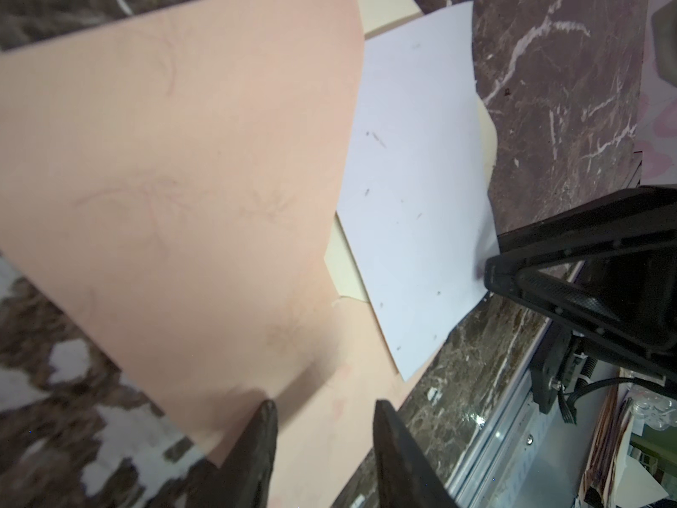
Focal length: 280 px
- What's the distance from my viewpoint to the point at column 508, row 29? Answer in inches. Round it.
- ~6 in.
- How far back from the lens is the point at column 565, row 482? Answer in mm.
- ~419 mm.
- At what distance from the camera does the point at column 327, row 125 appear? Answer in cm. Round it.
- ~9 cm.
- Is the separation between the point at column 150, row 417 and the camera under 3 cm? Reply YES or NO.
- NO.
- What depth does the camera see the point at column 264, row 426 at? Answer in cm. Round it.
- ~8 cm.
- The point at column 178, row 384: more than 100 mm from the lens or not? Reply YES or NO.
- NO.
